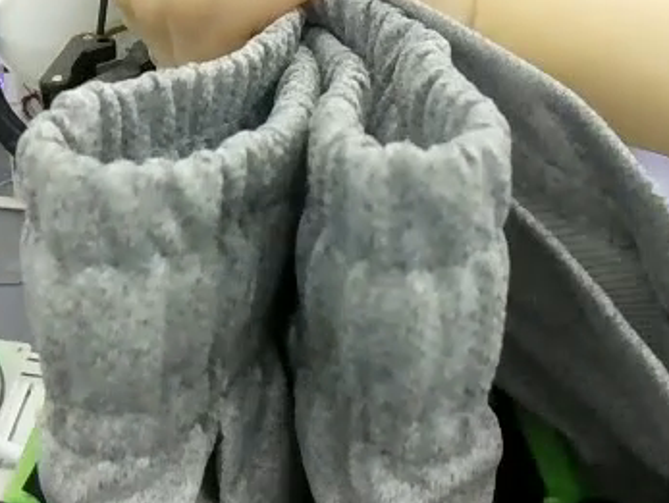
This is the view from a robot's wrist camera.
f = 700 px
When pixel column 527, row 407 and pixel column 76, row 370 are compared by distance to the camera, the closer is pixel column 76, row 370.
From where the picture was taken, pixel column 639, row 423 is about 3.7 inches away.
The segment joining pixel column 639, row 423 and pixel column 76, row 370 has a length of 3.1 inches.
From the lens, pixel column 189, row 390 is about 3.3 inches away.
The estimated depth of pixel column 662, row 315 from the camera is 4.0 inches.
From pixel column 436, row 172 to pixel column 527, row 407 it is 2.2 inches.
Looking through the camera, pixel column 436, row 172 is about 2.9 inches away.
